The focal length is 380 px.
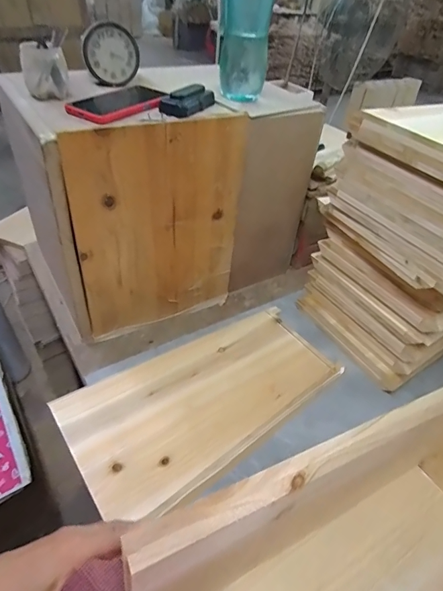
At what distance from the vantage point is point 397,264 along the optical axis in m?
0.558

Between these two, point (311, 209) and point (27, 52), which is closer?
point (27, 52)

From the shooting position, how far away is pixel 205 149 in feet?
1.919

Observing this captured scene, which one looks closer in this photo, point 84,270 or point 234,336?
point 84,270

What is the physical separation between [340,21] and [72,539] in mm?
2006

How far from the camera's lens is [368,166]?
1.788 feet

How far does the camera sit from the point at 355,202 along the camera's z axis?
58.7 cm

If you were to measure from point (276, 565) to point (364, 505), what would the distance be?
0.140m

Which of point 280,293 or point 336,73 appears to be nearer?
point 280,293

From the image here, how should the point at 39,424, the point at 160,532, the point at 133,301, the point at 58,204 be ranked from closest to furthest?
the point at 160,532, the point at 58,204, the point at 133,301, the point at 39,424

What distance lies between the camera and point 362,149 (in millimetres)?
545

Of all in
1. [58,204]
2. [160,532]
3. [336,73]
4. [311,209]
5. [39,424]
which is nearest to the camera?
[160,532]

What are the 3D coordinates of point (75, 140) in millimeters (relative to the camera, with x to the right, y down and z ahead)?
(-184, -196, 485)

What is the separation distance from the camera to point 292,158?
69.2 cm

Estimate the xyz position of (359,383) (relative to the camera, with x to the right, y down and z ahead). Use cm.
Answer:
(23.8, 15.1, 66.2)

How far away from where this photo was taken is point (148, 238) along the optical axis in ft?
2.071

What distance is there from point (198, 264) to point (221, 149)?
0.696ft

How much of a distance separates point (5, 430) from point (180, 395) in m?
0.483

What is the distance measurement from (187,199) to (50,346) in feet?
2.688

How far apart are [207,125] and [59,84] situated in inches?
9.45

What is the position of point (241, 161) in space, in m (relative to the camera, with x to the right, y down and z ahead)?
(0.034, -0.222, 0.639)

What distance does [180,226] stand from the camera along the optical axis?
65.0cm

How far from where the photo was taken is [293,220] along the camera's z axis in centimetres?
80.6
